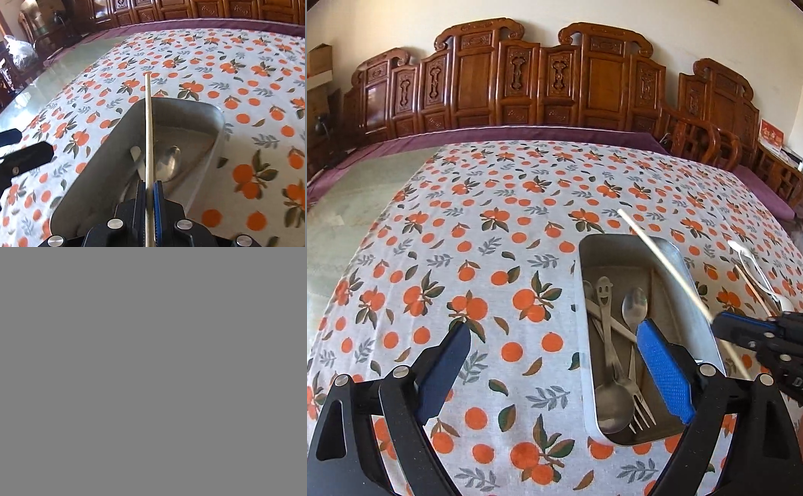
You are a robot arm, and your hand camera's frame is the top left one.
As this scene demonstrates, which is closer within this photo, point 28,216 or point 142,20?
point 28,216

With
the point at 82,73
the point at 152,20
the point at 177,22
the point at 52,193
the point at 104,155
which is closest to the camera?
the point at 104,155

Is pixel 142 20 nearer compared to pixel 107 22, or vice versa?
pixel 142 20

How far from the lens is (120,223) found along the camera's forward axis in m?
0.075

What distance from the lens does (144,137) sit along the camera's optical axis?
0.281 metres

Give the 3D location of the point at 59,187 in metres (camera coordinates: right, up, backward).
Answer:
(-0.144, -0.096, -0.256)

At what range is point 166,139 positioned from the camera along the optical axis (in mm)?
266

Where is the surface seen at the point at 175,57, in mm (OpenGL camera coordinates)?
(58, 166, -456)

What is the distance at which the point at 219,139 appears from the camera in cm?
17.8

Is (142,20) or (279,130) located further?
(142,20)

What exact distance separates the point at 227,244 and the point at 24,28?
227.8 centimetres

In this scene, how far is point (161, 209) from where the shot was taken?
3.45 inches

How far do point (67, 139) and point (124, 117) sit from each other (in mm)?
159

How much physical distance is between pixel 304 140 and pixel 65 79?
2.129 feet

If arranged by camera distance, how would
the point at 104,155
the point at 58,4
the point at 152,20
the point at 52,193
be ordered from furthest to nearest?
the point at 58,4 > the point at 152,20 > the point at 52,193 > the point at 104,155

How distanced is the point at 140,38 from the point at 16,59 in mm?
1551

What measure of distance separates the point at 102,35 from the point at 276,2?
1.288 m

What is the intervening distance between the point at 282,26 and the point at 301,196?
102.8 cm

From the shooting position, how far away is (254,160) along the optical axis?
0.205 metres

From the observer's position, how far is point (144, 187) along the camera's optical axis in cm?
10.9

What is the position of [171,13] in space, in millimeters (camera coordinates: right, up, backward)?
(136, 802, -1210)

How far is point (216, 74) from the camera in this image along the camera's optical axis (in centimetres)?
35.5

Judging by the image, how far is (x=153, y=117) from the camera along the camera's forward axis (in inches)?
10.90
